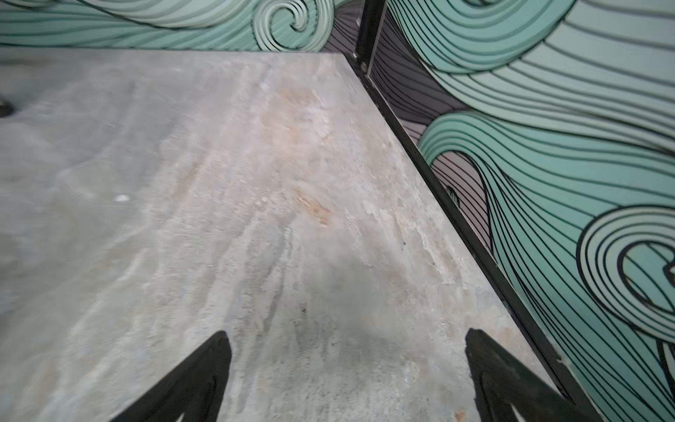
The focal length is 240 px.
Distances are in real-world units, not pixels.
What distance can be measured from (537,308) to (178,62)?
1.819 feet

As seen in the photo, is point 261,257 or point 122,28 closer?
point 261,257

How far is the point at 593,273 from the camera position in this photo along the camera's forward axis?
227 mm

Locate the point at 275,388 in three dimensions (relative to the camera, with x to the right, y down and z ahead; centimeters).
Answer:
(-4.9, 11.7, 16.4)

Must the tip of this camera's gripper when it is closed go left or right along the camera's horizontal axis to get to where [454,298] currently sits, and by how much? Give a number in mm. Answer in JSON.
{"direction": "right", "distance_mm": 102}

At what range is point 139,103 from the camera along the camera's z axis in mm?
279

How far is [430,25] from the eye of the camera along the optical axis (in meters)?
0.344

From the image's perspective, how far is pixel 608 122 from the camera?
20.0 cm

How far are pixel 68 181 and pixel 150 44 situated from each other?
0.883 feet

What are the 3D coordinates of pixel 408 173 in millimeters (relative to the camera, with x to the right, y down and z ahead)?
(78, -40, 305)

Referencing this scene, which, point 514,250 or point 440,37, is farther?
point 440,37

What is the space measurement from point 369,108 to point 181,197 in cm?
27.3

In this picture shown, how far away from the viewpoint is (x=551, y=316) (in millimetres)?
265

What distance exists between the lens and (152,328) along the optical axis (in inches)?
6.64

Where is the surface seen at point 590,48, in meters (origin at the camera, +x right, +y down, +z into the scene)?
(0.206, -0.127, 0.202)

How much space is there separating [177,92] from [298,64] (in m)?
0.184

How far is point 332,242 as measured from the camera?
232 millimetres

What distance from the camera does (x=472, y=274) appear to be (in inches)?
9.57

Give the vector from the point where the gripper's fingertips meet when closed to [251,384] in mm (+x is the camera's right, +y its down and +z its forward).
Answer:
(-65, 63, 68)

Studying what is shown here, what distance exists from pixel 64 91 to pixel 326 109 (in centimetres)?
29.8

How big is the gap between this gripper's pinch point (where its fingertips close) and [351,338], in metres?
0.107

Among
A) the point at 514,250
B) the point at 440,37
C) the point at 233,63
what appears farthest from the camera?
the point at 233,63

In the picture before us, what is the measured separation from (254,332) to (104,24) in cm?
45.4

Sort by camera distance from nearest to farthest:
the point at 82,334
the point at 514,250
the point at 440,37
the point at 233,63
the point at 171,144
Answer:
the point at 82,334 → the point at 171,144 → the point at 514,250 → the point at 440,37 → the point at 233,63

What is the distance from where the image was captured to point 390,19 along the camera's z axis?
0.416 m

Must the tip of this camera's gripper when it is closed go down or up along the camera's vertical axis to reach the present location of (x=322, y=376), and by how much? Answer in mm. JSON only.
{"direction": "down", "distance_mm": 64}

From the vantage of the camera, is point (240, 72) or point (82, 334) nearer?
point (82, 334)
